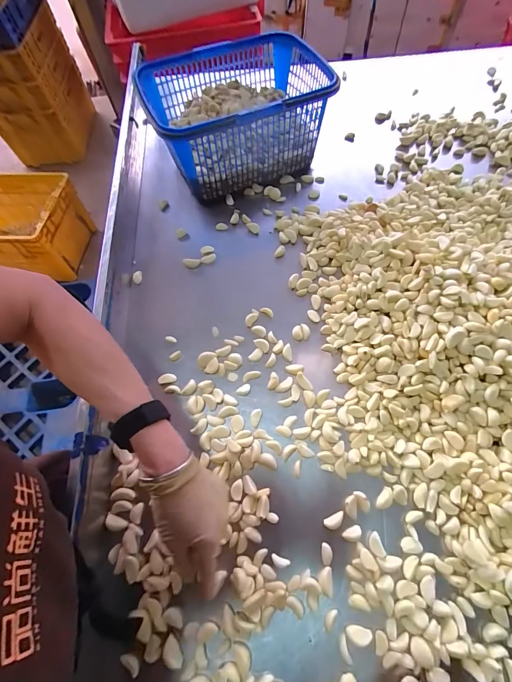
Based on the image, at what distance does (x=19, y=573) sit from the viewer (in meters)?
0.219

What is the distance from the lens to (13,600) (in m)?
0.209

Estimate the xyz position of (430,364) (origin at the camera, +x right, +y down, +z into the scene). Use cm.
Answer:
(24.6, 3.2, 45.5)

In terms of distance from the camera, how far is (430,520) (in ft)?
1.327

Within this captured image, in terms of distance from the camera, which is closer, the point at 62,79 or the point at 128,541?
the point at 128,541

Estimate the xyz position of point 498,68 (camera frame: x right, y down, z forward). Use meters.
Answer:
(0.615, -0.688, 0.798)

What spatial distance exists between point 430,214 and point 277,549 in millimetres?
601

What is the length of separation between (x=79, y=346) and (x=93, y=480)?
215mm

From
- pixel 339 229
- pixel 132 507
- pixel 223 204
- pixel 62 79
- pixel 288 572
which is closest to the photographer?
pixel 288 572

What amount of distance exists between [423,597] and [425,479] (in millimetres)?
125

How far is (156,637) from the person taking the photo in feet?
1.230

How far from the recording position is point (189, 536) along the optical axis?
0.335 m

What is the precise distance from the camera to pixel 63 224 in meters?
1.627

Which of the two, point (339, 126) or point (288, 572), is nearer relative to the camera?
point (288, 572)

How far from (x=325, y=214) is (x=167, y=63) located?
0.422 meters

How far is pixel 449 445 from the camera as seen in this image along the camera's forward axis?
16.89 inches

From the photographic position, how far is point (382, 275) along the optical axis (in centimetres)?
51.5

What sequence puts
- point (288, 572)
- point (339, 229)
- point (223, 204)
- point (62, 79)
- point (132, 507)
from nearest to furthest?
point (288, 572) → point (132, 507) → point (339, 229) → point (223, 204) → point (62, 79)

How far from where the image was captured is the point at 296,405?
488 mm

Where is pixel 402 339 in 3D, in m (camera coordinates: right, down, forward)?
(0.221, -0.003, 0.487)

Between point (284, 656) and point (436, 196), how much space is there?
0.745m

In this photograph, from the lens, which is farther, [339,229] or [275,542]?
[339,229]

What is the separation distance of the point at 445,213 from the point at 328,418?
0.445 m
